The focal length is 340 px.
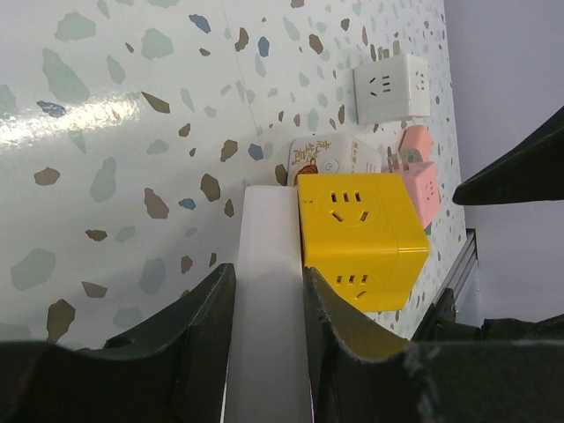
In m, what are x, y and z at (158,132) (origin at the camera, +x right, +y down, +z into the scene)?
(-0.075, -0.047, 0.198)

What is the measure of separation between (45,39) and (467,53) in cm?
65.0

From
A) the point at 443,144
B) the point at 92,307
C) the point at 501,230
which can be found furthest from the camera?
the point at 501,230

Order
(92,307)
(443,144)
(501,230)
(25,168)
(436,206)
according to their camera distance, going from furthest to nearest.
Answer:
(501,230) → (443,144) → (436,206) → (92,307) → (25,168)

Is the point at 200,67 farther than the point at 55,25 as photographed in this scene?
Yes

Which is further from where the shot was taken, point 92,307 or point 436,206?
point 436,206

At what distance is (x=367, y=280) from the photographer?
0.560 feet

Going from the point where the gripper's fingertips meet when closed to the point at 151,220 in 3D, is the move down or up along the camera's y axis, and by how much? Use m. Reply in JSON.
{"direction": "up", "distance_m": 0.021}

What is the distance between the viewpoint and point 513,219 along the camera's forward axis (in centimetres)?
67.6

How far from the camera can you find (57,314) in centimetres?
16.2

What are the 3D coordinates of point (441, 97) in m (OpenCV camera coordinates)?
(0.260, -0.197, 0.574)

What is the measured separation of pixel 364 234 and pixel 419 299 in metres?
0.409

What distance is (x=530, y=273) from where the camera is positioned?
69.9 centimetres

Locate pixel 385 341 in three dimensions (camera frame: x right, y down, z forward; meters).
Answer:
(0.020, 0.026, 0.071)

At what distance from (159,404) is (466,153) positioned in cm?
73.3

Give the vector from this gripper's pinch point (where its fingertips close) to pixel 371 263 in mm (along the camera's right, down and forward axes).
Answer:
(48, -1, 13)

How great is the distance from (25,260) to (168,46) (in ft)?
0.453

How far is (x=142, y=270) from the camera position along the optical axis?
19.3 cm

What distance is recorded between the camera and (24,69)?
5.92 inches

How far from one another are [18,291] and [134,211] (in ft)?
0.206

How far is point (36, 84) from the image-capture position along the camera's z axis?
15.4cm

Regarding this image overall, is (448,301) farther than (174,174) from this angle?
Yes

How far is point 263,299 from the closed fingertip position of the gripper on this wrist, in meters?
0.013

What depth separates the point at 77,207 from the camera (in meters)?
0.168

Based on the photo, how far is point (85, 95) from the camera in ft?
0.554

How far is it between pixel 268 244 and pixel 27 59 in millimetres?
136

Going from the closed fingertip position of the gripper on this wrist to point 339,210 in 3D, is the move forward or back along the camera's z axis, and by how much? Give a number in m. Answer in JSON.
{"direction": "forward", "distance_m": 0.023}
